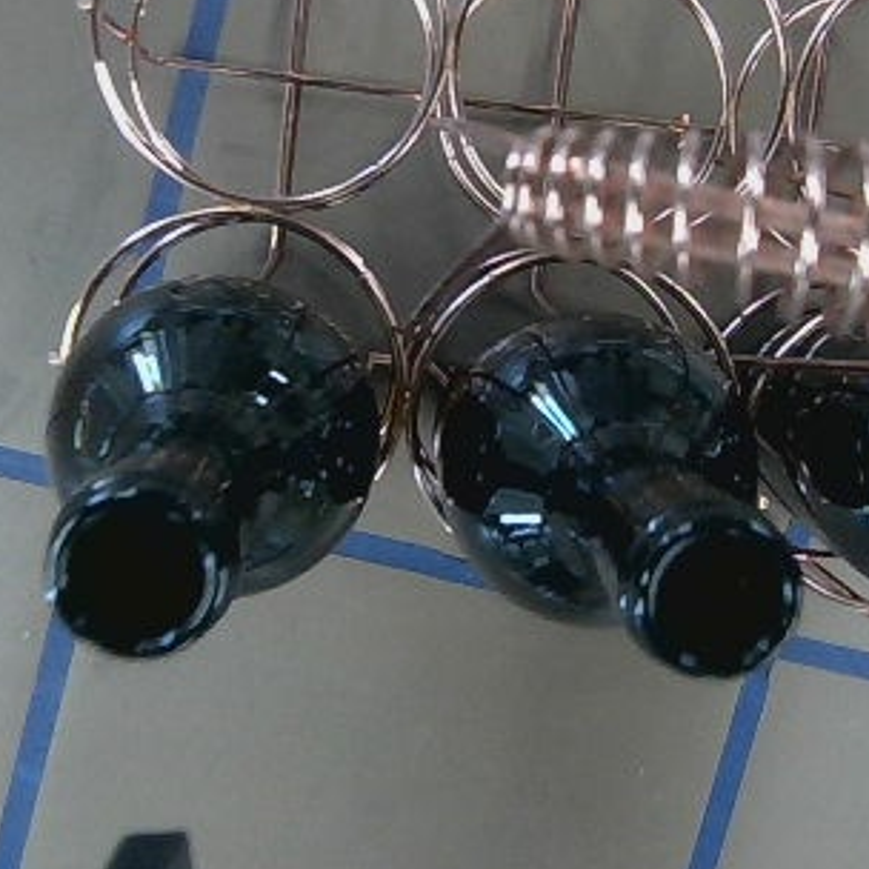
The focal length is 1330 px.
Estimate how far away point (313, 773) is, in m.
0.465
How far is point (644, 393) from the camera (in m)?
0.284
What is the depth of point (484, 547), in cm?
29.6
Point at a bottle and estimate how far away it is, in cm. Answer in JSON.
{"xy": [207, 510], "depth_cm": 19.8}
